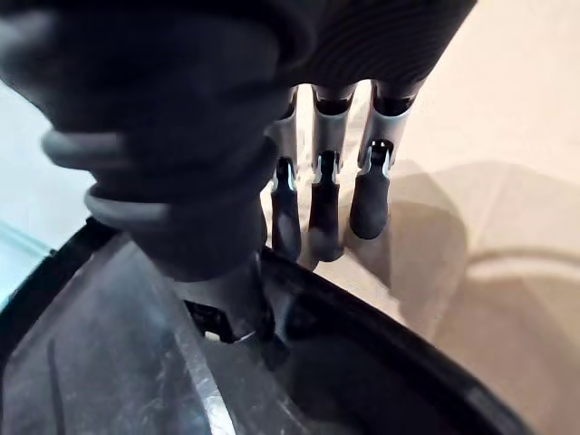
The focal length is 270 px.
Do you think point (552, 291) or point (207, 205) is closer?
point (207, 205)

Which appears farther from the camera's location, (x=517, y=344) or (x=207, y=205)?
(x=517, y=344)

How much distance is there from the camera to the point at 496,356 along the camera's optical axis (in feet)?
0.415

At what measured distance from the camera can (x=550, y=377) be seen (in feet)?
0.380

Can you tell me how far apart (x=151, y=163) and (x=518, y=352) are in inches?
6.49

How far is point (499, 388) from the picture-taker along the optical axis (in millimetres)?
122

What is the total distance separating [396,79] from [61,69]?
0.088m

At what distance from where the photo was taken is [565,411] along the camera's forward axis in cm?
10.9

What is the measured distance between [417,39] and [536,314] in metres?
0.134

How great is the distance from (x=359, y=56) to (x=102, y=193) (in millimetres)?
68

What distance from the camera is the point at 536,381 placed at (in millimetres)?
117

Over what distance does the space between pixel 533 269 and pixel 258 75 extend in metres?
0.157

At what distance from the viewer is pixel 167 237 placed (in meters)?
0.065

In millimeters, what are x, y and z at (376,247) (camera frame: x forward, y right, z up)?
(161, 54, -12)

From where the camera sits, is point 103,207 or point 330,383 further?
point 330,383

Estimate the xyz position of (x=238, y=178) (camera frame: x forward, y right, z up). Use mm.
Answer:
(67, -11, 12)

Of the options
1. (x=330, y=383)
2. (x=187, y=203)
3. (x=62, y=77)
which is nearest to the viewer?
(x=62, y=77)

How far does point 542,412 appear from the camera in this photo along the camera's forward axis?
0.112m

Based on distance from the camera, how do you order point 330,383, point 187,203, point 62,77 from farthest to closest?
point 330,383 > point 187,203 > point 62,77

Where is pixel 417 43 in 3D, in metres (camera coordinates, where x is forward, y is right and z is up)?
(0.068, 0.033, 0.046)

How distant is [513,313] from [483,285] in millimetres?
16

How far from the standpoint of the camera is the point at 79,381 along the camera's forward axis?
134 mm

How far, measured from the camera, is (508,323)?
129 mm
